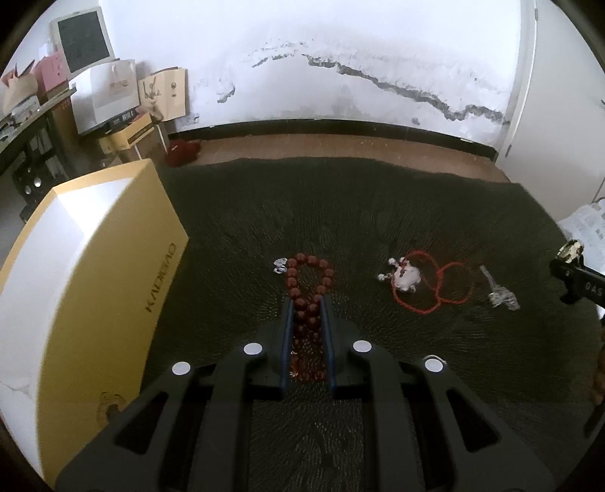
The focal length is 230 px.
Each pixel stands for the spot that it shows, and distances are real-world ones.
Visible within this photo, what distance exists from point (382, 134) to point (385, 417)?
1.584m

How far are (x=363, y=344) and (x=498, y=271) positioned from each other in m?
0.245

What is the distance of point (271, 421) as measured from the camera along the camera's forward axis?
0.133 metres

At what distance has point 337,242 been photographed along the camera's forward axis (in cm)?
23.8

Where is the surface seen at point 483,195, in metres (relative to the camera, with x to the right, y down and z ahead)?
(0.296, -0.083, 0.296)

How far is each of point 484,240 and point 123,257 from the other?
1.250ft

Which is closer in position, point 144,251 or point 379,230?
point 144,251

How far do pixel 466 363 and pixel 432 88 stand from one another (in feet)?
5.096

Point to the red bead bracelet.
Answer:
[308,288]

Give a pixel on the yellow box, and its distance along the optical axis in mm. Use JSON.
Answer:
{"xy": [114, 265], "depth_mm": 123}

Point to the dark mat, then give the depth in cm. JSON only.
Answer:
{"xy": [378, 212], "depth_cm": 26.5}

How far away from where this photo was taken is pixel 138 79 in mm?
939

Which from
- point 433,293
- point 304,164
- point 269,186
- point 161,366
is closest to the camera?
point 161,366

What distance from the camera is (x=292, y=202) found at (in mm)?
278

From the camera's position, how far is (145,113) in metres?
0.899

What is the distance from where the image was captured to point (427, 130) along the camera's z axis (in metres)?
1.275

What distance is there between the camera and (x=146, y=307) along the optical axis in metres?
0.161

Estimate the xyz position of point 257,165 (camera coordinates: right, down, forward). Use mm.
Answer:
(-71, -121, 336)

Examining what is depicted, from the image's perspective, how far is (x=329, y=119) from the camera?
4.270 feet

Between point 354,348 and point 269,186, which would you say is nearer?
point 354,348
